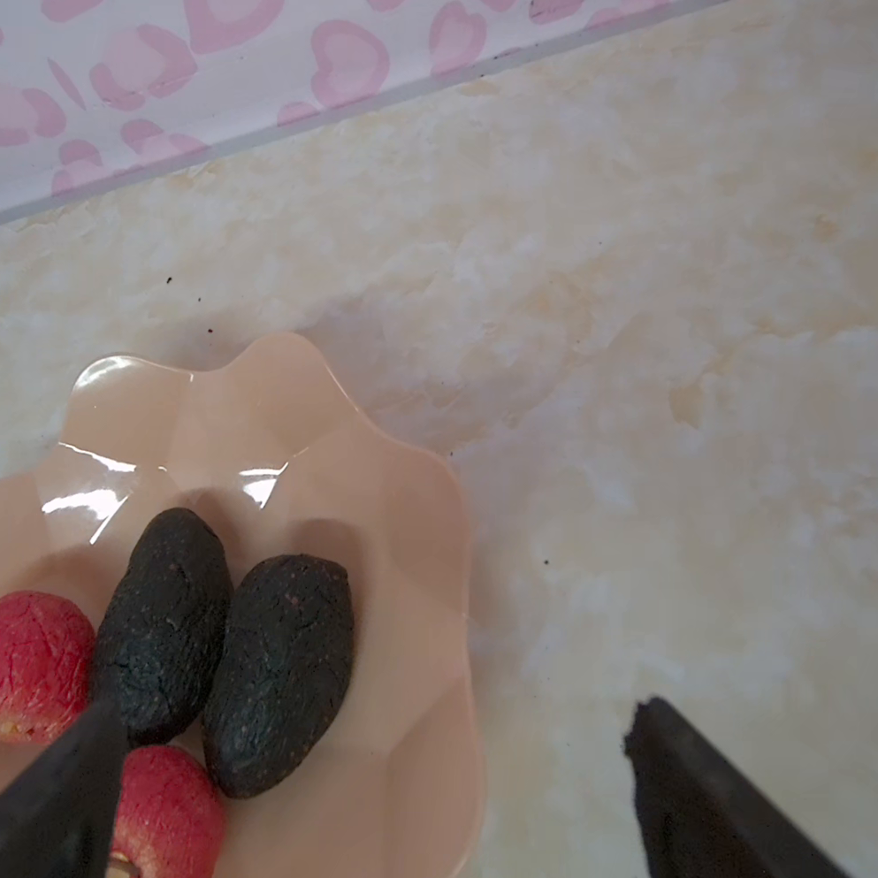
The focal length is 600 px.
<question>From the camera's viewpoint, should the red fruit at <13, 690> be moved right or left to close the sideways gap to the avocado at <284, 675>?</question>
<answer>Right</answer>
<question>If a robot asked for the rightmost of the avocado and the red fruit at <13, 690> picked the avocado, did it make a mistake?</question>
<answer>No</answer>
